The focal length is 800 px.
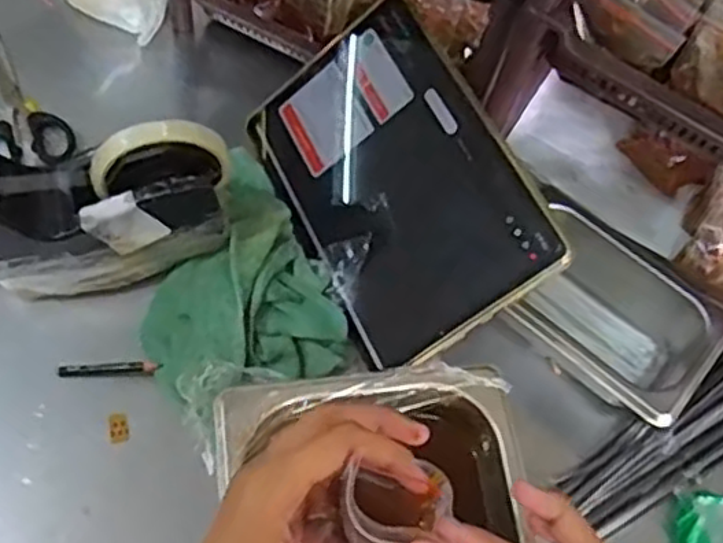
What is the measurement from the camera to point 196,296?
566mm

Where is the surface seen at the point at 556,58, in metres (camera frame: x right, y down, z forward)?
(0.125, -0.136, 0.516)

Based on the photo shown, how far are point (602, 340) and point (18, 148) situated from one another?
486 mm

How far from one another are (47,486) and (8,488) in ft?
0.085

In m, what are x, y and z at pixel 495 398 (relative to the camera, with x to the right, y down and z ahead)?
(0.082, 0.077, 0.485)

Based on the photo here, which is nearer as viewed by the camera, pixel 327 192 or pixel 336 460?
pixel 336 460

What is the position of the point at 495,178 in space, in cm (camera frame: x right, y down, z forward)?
(9.2, -6.3, 55.1)

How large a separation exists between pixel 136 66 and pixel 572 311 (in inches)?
16.73

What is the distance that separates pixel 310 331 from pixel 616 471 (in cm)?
23.6

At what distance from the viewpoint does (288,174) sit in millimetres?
634

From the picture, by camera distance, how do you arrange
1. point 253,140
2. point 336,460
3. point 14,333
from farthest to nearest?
point 253,140 → point 14,333 → point 336,460

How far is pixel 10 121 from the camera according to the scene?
64.4 cm

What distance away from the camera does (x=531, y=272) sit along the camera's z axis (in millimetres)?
522

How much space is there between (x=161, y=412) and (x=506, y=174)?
0.288 metres

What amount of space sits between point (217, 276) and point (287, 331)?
6.3 cm

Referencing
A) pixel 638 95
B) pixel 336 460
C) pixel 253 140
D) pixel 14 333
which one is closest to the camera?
pixel 336 460

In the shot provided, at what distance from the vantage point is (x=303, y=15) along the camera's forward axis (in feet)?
2.264

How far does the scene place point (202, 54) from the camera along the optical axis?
30.09 inches

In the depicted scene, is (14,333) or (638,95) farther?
(14,333)

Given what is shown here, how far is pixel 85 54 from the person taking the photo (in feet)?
2.333

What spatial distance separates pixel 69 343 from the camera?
22.30 inches

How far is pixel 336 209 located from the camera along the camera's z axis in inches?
23.90

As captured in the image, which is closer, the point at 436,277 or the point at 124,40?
the point at 436,277
